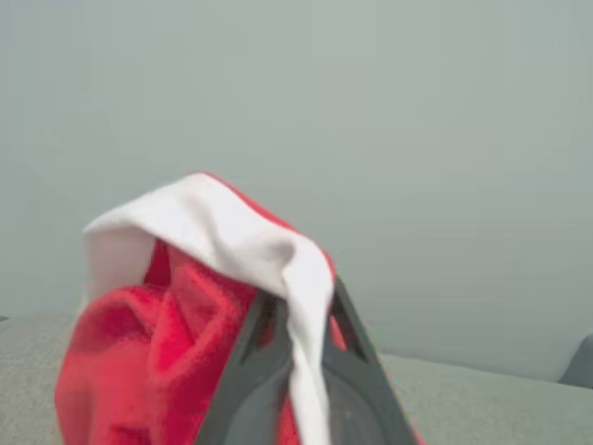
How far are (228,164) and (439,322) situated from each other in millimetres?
344

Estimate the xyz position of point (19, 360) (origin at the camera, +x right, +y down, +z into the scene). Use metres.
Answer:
(-0.194, 0.097, 0.344)

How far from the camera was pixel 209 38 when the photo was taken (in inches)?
20.63

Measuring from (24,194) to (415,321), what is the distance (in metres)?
0.535

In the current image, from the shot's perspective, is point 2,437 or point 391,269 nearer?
point 2,437

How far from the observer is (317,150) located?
22.23 inches

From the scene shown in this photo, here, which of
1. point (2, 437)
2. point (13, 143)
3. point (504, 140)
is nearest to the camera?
point (2, 437)

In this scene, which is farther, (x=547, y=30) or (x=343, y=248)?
(x=343, y=248)

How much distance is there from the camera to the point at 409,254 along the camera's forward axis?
0.609 meters

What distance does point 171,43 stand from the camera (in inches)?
20.88

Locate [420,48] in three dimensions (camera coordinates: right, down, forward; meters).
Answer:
(0.125, -0.175, 0.503)

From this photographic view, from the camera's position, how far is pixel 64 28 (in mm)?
536

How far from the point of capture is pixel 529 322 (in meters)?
0.634

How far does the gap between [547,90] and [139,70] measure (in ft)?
1.412

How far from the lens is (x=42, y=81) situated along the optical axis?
1.860 feet

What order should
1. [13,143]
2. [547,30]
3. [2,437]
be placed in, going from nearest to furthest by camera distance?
[2,437] → [547,30] → [13,143]

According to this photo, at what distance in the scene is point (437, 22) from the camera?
49.0 centimetres

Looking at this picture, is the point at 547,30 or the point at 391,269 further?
the point at 391,269

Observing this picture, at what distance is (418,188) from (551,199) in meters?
0.151

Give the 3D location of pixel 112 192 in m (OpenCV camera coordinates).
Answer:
(-0.228, -0.036, 0.621)

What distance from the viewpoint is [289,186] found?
0.589 meters

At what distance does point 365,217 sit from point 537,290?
0.239 metres

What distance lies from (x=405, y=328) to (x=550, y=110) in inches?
12.70
